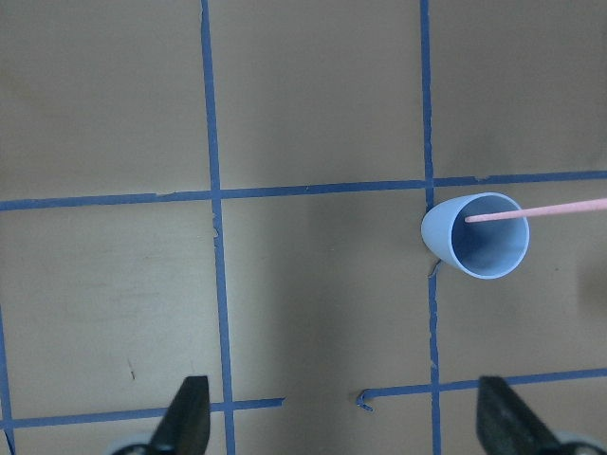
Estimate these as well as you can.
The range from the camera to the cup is forty-five centimetres.
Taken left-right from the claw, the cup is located seventeen centimetres right.
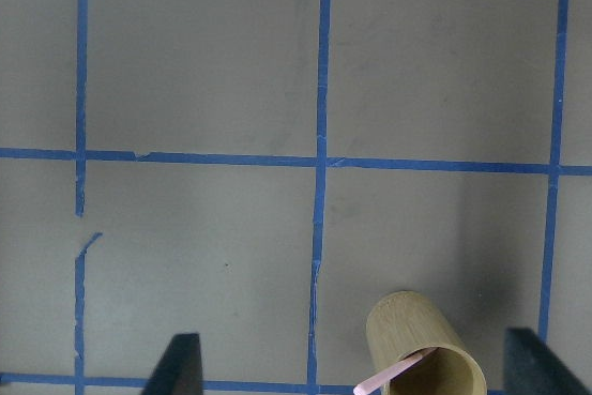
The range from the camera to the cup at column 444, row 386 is forty-five centimetres.
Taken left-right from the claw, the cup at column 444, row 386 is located eleven centimetres right.
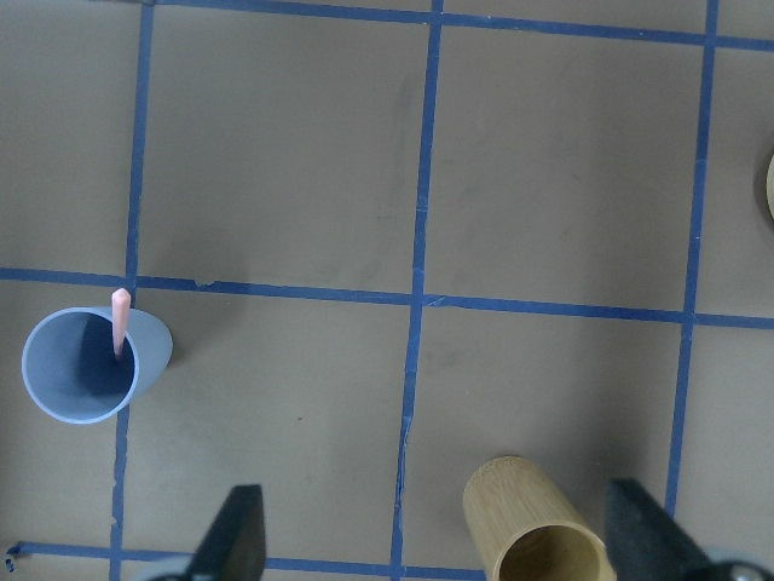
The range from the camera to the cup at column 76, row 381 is forty-two centimetres.
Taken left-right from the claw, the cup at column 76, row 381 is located twenty-five centimetres left.
